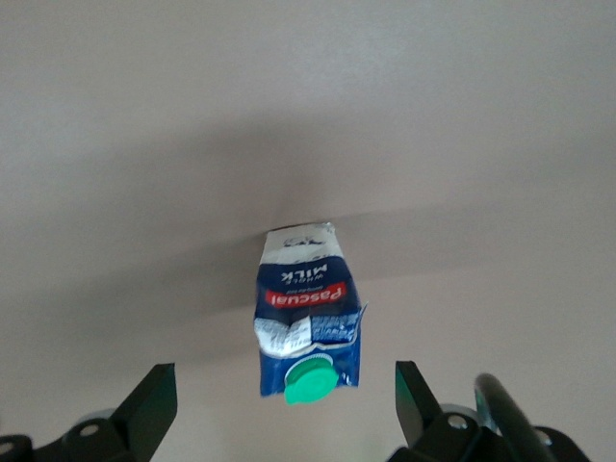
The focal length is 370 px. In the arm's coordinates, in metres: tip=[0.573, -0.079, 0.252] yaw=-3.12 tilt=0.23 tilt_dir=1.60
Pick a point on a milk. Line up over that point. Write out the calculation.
Milk: pixel (311, 302)
Where the gripper would land: (296, 208)
Gap right in the picture: about 0.013 m
Gap up in the picture: about -0.015 m
Picture right, in the arm's axes = (cos(yaw), sin(yaw)) = (cos(-3.12), sin(-3.12)) = (-1.000, -0.022)
Picture up, in the arm's axes = (-sin(yaw), cos(yaw)) = (0.022, -1.000)
Move = gap right * picture right + gap up * picture up = 0.013 * (-1.000, -0.022) + (-0.015) * (0.022, -1.000) = (-0.013, 0.015) m
Target = tip + move = (0.573, -0.079) + (-0.013, 0.015) = (0.560, -0.064) m
Distance to move = sqrt((-0.013)^2 + 0.015^2) = 0.01985 m
Lined up to begin with (within 0.02 m)? 0.01985 < 0.02, so yes
